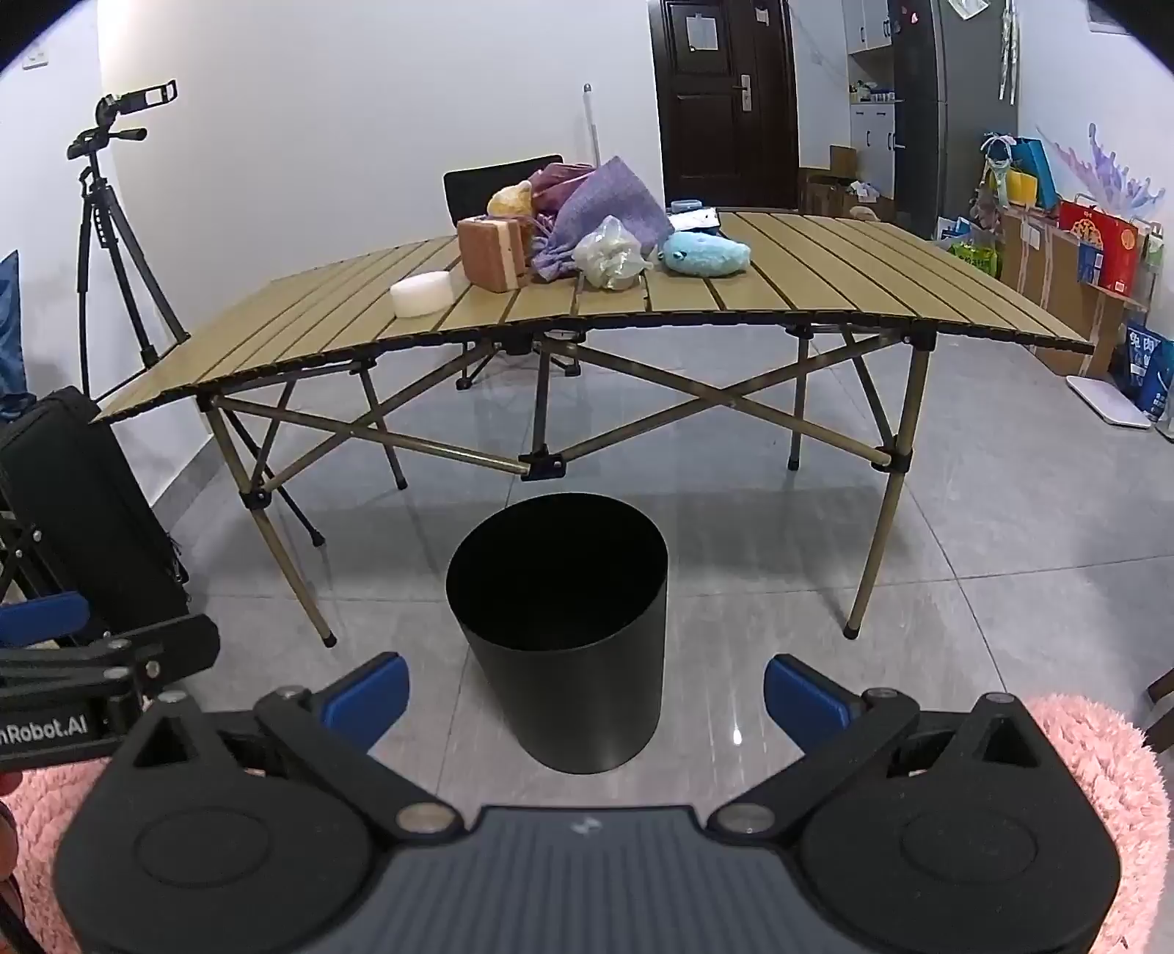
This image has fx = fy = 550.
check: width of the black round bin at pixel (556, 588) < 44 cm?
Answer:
yes
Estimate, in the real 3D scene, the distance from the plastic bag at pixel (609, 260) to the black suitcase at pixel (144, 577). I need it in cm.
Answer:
88.9 cm or so.
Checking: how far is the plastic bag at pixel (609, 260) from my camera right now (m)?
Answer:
Depth: 0.438 m.
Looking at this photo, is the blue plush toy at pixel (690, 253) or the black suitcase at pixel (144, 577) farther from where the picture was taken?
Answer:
The black suitcase.
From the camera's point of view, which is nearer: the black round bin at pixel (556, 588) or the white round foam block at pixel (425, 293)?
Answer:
Going with the white round foam block.
